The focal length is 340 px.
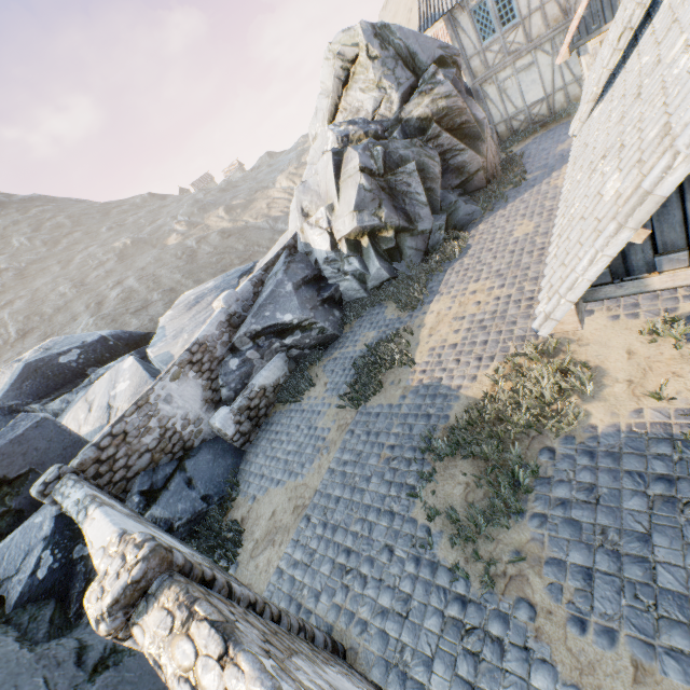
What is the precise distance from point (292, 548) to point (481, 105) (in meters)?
19.0

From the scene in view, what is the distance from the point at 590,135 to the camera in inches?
162

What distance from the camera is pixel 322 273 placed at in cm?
1341

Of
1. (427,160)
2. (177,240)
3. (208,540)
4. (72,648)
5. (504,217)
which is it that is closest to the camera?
(72,648)

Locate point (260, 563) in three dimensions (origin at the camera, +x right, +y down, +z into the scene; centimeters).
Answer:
(-162, 418, 660)

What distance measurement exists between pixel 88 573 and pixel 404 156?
48.4ft

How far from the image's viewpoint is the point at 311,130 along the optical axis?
1534 cm

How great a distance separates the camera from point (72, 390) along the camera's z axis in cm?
1444

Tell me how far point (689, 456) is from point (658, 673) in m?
2.27

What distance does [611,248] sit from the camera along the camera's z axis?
2.08 m

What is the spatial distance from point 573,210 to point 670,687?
14.1ft

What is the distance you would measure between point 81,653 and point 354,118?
16277 mm

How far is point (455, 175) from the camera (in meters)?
13.0

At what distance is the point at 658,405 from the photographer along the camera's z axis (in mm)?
4641

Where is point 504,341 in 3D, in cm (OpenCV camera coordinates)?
(330, -8, 715)

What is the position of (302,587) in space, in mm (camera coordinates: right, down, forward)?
(-707, 4020, 5730)

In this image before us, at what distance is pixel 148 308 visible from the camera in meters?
38.2

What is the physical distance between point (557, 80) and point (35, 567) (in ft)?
74.8

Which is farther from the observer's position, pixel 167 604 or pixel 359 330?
pixel 359 330

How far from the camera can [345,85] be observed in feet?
44.3

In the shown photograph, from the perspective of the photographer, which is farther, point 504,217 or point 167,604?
point 504,217

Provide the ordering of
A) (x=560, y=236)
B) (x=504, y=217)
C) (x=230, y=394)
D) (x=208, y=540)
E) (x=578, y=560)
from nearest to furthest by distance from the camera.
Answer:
(x=560, y=236), (x=578, y=560), (x=208, y=540), (x=230, y=394), (x=504, y=217)
